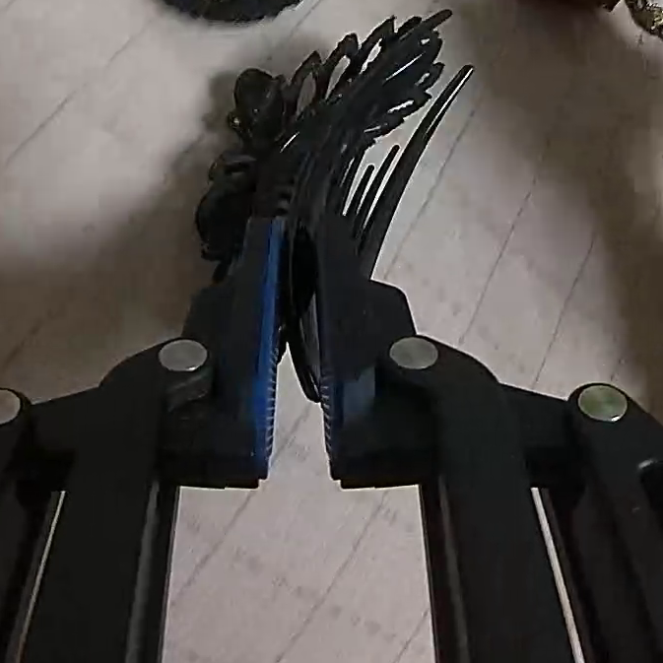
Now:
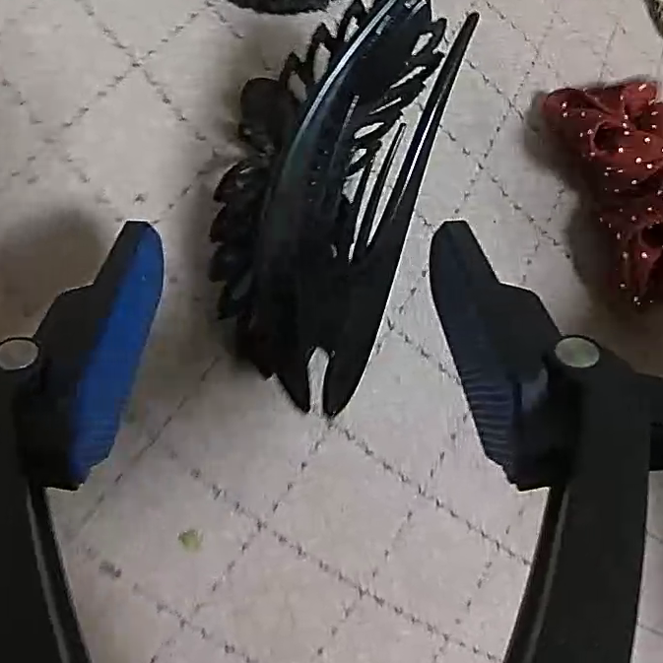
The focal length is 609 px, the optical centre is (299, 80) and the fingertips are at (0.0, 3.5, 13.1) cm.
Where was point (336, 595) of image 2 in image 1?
[294, 606]
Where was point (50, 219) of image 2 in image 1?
[8, 242]
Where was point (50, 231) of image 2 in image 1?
[11, 251]
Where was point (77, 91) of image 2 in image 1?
[26, 114]
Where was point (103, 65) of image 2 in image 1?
[51, 87]
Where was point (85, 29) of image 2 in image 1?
[30, 51]
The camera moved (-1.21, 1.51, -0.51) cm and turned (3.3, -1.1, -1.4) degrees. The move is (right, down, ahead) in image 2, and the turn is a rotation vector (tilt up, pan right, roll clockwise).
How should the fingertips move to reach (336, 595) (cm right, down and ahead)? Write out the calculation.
Match in image 1: (294, 606)
Lens distortion: too large to triangulate
Depth ≈ 11.5 cm
Right of the camera ≈ 0.9 cm
Down from the camera ≈ 13.3 cm
Offset = (right, down, depth) - fingertips = (0.9, 13.3, 11.5) - (0.0, 3.5, 13.1) = (0.9, 9.8, -1.6) cm
Between the fingers? no
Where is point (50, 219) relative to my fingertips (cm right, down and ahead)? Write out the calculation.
Match in image 1: (8, 242)
Lens distortion: too large to triangulate
Depth ≈ 14.1 cm
Right of the camera ≈ -6.3 cm
Down from the camera ≈ 3.5 cm
Offset = (right, down, depth) - fingertips = (-6.3, 3.5, 14.1) - (0.0, 3.5, 13.1) = (-6.3, 0.0, 1.0) cm
Between the fingers? no
